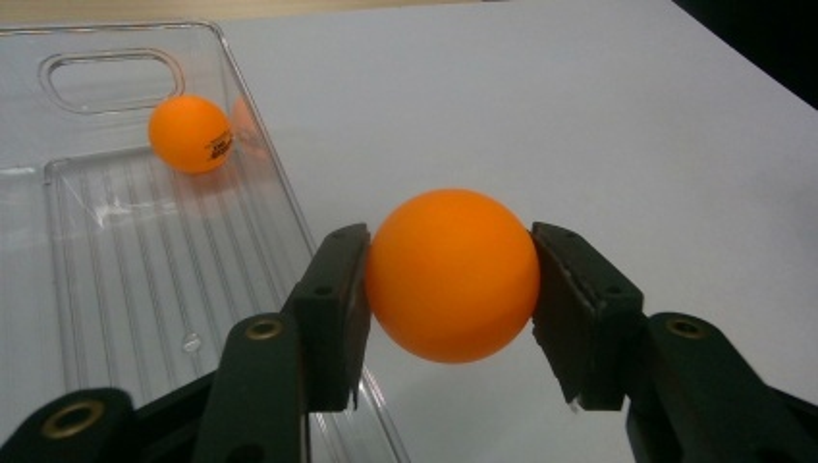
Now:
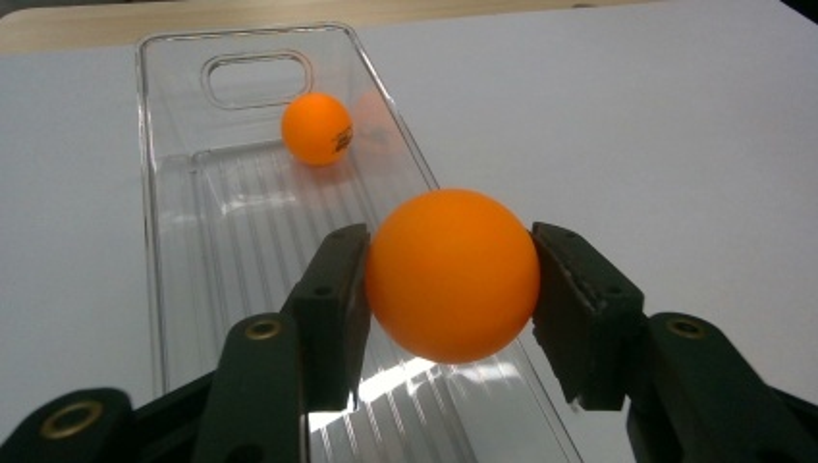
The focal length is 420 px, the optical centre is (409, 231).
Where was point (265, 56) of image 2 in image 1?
[120, 55]
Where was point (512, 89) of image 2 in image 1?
[414, 86]
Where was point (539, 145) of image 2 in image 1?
[438, 144]
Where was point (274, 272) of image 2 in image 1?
[143, 293]
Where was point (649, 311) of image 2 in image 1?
hidden
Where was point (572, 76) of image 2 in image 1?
[475, 72]
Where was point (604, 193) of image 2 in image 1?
[501, 192]
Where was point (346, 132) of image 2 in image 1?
[223, 137]
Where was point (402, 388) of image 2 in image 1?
hidden
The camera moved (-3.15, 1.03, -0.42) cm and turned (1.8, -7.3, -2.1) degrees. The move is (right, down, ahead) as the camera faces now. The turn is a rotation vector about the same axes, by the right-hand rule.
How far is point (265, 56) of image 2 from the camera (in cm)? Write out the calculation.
Match in image 1: (120, 55)
Lens distortion: small
Corrected for the turn = (120, 55) rotated by (-1.8, 7.3, 2.1) degrees = (201, 74)
Parallax in x = 201 - 265 = -64 px
Pixels from centre = 201 - 409 = -208 px
Depth = (focal length × move right - pixels from centre × move ahead) / parallax = (420 × (-3.15) - (-208) × (-0.42)) / (-64) = (-1323 - 87.36) / (-64) = -1410.36 / (-64) = 22.0 cm
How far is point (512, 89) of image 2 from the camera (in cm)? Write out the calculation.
Match in image 1: (414, 86)
Lens distortion: small
Corrected for the turn = (414, 86) rotated by (-1.8, 7.3, 2.1) degrees = (473, 100)
Parallax in x = 473 - 512 = -39 px
Pixels from centre = 473 - 409 = 64 px
Depth = (focal length × move right - pixels from centre × move ahead) / parallax = (420 × (-3.15) - 64 × (-0.42)) / (-39) = (-1323 - (-26.88)) / (-39) = -1296.12 / (-39) = 33.2 cm
